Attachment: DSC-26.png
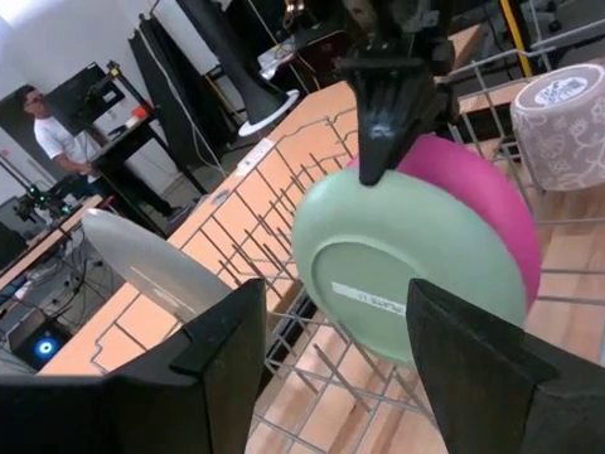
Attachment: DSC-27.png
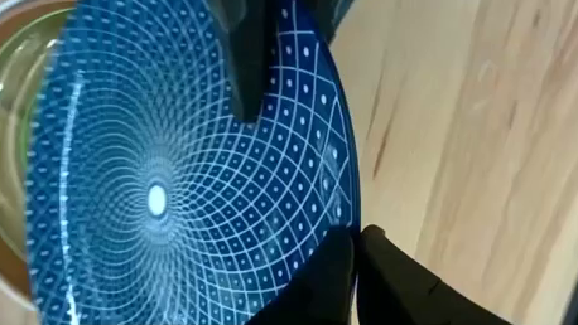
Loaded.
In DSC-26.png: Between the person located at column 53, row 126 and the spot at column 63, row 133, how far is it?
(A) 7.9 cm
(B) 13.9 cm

A

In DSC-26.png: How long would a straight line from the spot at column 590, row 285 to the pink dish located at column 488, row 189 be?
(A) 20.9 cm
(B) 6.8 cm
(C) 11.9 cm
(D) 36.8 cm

A

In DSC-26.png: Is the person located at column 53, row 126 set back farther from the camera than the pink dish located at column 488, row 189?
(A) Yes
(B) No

A

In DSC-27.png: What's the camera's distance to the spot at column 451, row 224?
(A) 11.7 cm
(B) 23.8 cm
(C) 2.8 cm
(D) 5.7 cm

B

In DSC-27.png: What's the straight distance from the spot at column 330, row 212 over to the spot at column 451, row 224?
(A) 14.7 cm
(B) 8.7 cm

A

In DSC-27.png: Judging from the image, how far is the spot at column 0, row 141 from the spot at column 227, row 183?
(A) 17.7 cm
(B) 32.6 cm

A

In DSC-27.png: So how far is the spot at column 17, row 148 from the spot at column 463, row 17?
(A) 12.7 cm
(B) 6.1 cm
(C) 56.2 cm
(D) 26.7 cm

D

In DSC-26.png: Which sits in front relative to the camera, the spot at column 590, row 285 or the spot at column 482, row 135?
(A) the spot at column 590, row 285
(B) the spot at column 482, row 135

A

